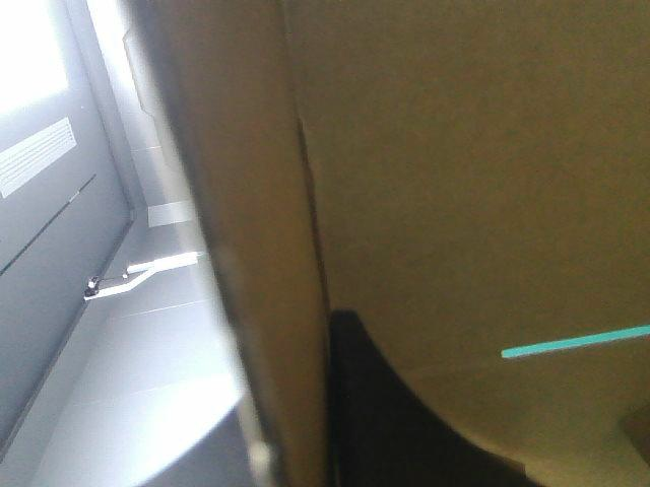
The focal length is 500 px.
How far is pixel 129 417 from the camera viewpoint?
282.8 centimetres

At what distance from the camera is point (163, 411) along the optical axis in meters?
2.867

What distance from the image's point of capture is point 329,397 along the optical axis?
0.366 ft

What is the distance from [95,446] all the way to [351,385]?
3065mm

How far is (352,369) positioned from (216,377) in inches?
126.44

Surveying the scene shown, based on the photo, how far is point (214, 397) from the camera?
2.960m

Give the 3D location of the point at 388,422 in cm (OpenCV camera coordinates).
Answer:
(1.0, 2.9, 7.3)

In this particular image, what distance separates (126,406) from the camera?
2.901 m

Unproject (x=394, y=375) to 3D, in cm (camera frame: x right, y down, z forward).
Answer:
(1.3, 2.7, 8.8)

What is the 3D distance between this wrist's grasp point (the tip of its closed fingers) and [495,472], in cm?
6.3

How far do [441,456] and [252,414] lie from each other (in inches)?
1.10

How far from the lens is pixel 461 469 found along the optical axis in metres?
0.060

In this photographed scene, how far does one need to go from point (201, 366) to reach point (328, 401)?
3.277m

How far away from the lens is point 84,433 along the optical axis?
8.965 feet

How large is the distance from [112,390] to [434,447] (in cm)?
334.9

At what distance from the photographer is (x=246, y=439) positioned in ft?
0.226

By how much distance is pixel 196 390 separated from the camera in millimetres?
3006

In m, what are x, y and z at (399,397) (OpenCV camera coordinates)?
(0.012, 0.029, 0.080)
